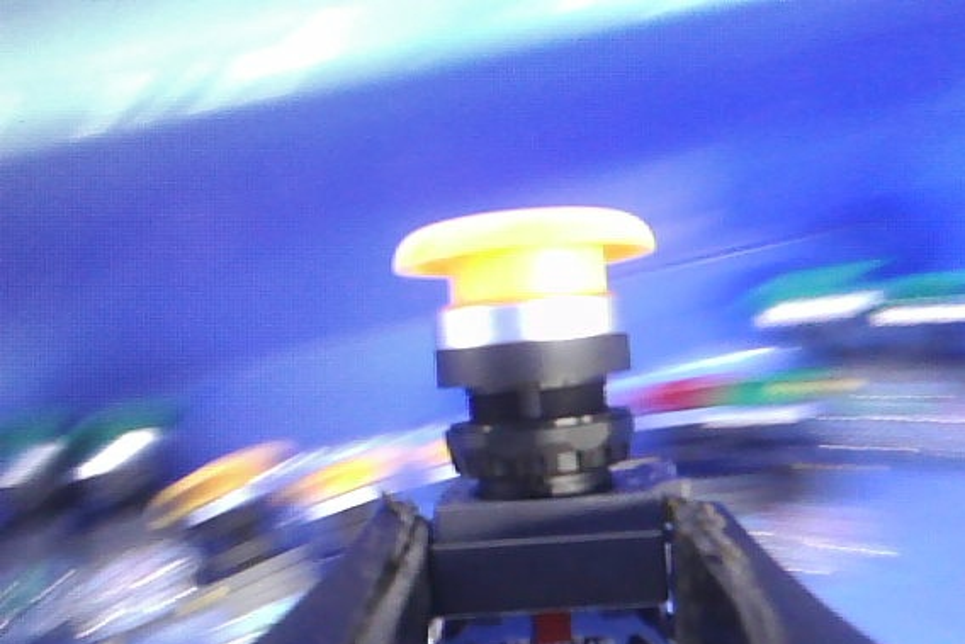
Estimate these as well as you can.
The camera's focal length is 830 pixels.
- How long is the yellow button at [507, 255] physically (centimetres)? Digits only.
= 3.9
